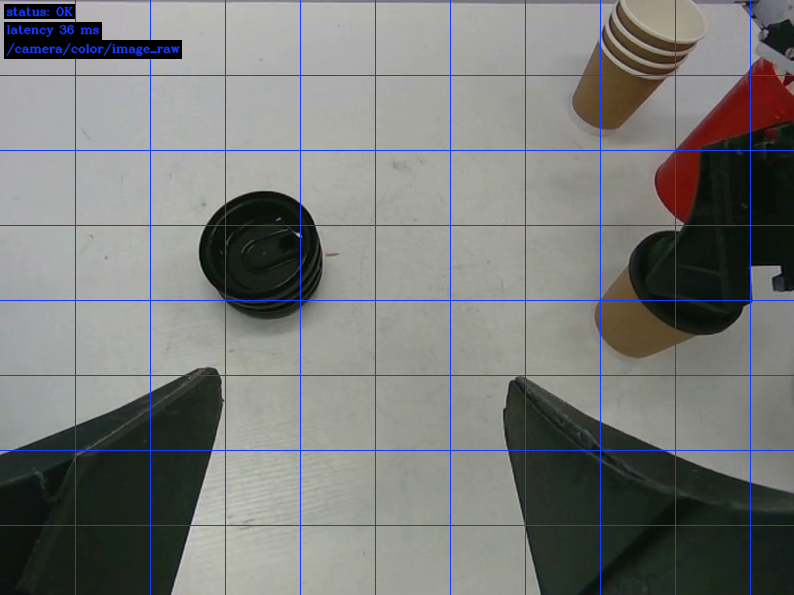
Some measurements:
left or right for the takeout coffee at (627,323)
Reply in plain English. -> The takeout coffee at (627,323)? right.
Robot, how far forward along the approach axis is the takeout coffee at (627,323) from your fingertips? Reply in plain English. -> 19.4 centimetres in the pointing direction.
